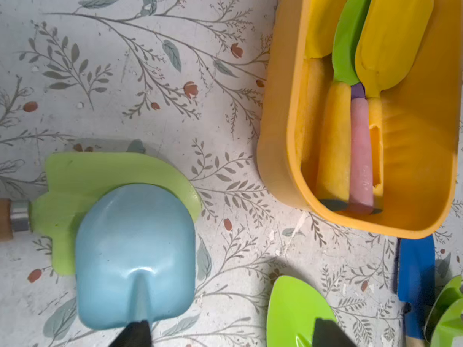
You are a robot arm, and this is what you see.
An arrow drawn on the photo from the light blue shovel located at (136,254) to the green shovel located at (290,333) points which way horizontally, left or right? right
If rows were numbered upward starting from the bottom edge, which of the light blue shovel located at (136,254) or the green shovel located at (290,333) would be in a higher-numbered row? the light blue shovel
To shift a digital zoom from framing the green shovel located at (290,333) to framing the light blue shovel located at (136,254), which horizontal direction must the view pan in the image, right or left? left
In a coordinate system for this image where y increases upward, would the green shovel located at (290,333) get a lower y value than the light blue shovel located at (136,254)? yes
